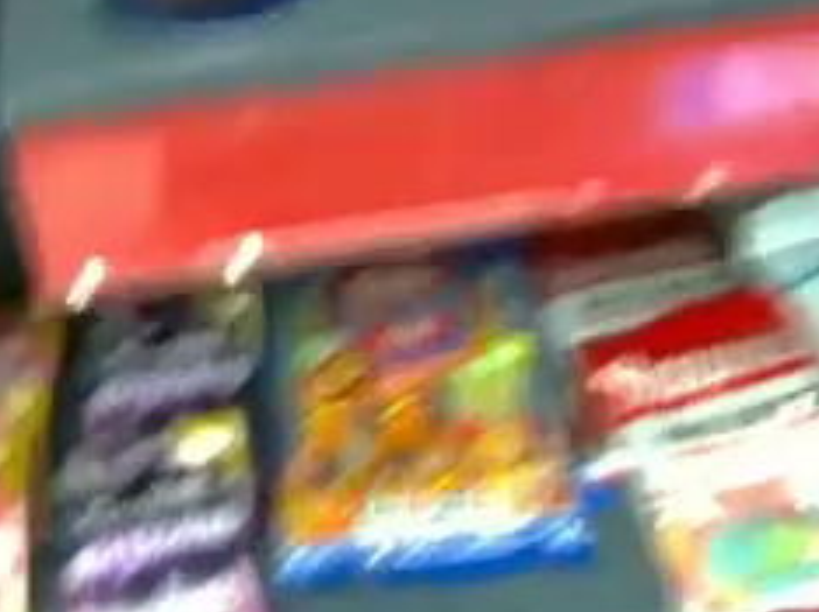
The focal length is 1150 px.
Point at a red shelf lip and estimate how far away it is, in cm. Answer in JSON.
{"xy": [355, 166], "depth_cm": 27.2}
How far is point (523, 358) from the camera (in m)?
0.659
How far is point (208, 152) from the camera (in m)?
0.267
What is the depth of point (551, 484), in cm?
61.0
